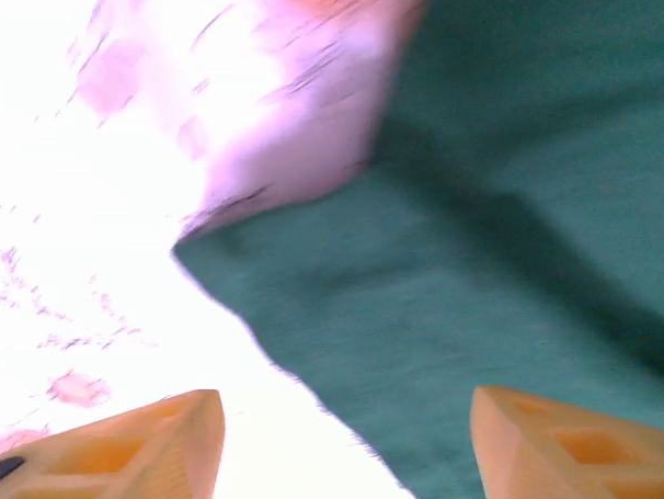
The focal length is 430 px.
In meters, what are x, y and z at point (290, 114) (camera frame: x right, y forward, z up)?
(-0.011, 0.118, 0.037)

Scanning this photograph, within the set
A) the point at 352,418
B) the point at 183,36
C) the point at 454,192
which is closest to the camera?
the point at 183,36

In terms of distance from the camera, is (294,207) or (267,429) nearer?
(294,207)

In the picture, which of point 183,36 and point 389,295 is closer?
point 183,36

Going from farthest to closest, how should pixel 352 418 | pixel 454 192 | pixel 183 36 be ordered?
pixel 352 418 → pixel 454 192 → pixel 183 36

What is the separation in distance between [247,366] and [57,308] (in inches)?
2.55

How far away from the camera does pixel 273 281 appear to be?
134mm

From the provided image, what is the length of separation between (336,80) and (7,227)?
4.13 inches

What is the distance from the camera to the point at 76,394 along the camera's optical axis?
0.15 meters

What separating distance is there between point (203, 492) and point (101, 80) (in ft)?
0.33

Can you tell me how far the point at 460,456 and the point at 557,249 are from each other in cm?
10.3

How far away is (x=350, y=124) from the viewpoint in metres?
0.12

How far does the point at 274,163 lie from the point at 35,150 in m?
0.07

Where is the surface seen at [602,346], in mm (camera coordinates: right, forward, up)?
(100, 155, -36)

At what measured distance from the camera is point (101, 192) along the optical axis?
123 mm

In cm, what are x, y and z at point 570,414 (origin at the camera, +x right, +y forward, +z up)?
(4.2, 7.4, -2.9)

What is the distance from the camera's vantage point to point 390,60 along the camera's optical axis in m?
0.11

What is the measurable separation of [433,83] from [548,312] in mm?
88

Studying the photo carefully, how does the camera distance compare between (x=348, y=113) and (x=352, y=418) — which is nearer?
(x=348, y=113)

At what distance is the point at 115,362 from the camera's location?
5.91 inches

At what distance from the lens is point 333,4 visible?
107 mm

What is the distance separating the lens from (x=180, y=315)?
14.4 cm

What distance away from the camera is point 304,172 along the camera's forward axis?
125 mm
